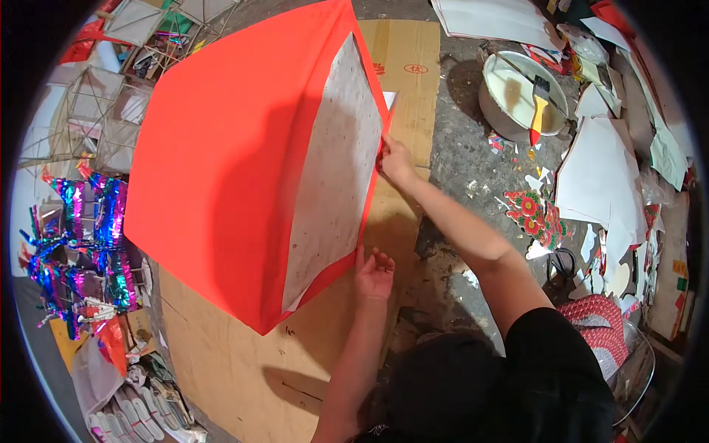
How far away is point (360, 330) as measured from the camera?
1.266 feet

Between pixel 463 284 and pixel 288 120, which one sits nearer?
pixel 288 120

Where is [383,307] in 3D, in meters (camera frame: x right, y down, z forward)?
(0.048, 0.125, 0.401)

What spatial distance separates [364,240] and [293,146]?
0.360 m

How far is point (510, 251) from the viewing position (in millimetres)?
265

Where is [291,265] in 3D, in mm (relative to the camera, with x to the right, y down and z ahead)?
(-64, 25, 213)

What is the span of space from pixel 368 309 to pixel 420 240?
0.194 meters

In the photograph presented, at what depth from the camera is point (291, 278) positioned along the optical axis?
21.9 centimetres

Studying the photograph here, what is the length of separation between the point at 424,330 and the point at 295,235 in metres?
0.415

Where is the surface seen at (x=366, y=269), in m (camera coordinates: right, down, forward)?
(0.017, 0.059, 0.439)

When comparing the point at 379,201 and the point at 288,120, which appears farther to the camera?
the point at 379,201

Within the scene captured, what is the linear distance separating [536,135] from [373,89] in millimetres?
308

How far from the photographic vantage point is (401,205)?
49.0cm

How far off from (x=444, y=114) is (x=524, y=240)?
35.1 centimetres

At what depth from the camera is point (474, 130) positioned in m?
0.434

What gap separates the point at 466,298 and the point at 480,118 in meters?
0.428

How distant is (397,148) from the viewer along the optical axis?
1.354 ft

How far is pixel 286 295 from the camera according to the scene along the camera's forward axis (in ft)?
0.714

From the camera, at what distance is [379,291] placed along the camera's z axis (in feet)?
1.363

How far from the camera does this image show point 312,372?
1.910ft
